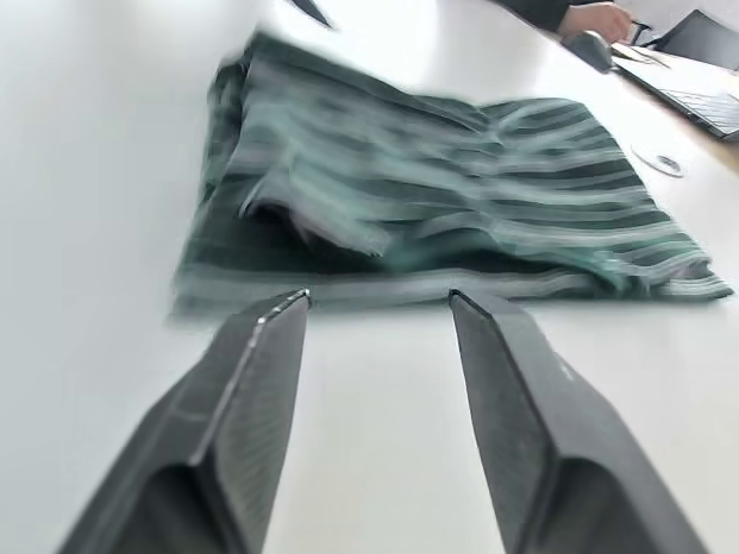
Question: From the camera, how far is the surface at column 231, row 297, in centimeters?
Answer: About 15.4 cm

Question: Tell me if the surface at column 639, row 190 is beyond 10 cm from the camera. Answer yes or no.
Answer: Yes

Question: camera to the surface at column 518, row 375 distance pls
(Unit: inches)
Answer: About 2.3 in

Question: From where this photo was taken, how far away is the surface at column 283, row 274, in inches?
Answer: About 6.4 in

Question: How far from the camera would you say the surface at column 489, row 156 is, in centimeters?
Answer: About 28.9 cm

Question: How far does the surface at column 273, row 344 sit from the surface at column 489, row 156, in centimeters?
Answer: About 26.8 cm

